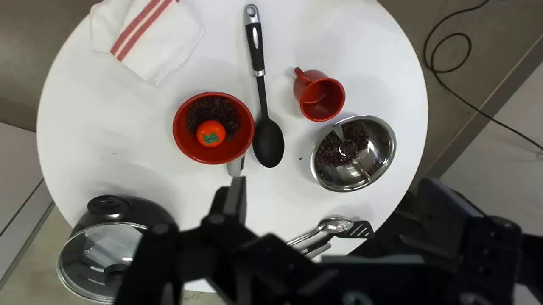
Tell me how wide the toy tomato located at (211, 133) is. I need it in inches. 2.4
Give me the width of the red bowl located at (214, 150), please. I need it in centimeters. 16.5
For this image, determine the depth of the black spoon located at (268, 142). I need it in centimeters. 69.3
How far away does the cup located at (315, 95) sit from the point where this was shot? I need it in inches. 25.7
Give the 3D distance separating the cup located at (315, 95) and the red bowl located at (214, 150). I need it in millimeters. 245
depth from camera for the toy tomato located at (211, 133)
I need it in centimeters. 64.7
